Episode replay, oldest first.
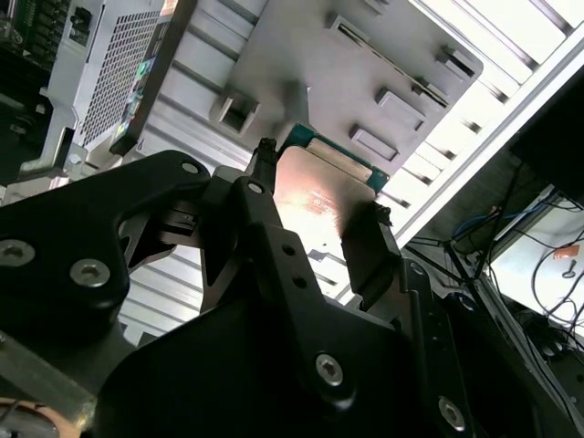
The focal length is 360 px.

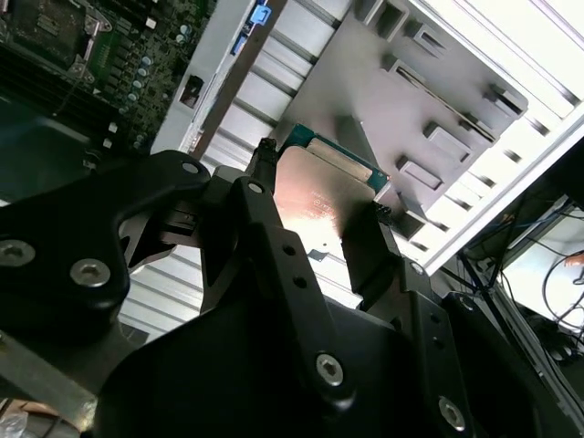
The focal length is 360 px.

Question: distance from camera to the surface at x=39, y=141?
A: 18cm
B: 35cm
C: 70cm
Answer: B

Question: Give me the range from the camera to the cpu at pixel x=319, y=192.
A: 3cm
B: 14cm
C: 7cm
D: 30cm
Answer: B

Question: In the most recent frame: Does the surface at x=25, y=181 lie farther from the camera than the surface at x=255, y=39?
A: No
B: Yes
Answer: A

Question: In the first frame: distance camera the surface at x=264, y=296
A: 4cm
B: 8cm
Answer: B

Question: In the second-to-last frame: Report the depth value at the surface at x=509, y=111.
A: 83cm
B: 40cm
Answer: B

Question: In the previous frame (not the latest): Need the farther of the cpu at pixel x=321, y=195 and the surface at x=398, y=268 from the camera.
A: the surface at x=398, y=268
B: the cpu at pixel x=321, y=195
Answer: B

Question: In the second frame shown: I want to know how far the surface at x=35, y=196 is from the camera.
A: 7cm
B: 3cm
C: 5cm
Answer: A

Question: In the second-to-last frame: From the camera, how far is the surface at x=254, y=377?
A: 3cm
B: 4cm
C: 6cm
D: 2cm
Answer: C

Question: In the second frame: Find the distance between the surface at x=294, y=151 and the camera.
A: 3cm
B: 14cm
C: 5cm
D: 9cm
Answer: B

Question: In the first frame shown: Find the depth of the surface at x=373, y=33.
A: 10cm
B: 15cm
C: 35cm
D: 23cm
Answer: C

